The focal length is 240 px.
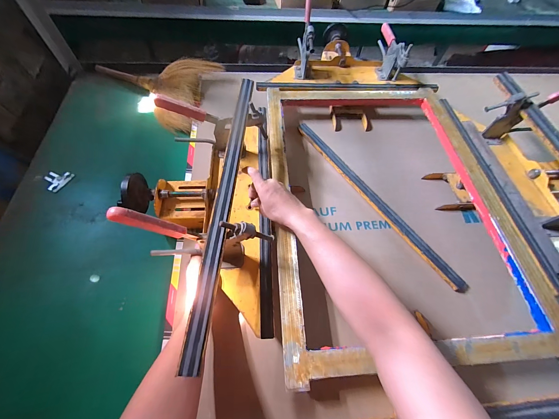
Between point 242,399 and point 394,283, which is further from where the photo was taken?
point 394,283

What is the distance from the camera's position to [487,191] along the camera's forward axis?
57.7cm

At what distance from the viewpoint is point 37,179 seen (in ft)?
2.065

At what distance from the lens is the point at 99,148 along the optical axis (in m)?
0.700

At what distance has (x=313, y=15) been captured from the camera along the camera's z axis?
48.66 inches

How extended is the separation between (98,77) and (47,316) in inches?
30.96

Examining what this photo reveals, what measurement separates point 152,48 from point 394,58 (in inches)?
87.97

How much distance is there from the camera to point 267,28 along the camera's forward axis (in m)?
1.950

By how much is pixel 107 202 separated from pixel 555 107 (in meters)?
1.497

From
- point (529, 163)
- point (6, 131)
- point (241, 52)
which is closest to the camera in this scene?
point (529, 163)

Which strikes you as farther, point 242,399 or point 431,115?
point 431,115

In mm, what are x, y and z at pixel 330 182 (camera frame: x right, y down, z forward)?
(143, -76, 668)

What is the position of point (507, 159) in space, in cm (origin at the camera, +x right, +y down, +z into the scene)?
(62.1, -13.6, 65.4)

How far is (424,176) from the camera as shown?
0.684 m

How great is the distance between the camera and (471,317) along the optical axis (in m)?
0.525

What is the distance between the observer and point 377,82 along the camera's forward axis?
0.795 metres

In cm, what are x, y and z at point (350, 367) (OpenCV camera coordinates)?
(11.9, 26.4, 40.0)

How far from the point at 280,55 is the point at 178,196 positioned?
186.4 cm

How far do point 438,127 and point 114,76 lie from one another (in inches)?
42.73

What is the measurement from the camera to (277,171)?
0.589 meters

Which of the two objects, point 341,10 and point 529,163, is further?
point 341,10

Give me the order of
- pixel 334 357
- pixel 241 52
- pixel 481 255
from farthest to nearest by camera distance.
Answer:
pixel 241 52, pixel 481 255, pixel 334 357

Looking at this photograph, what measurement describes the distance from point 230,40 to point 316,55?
155.5 cm
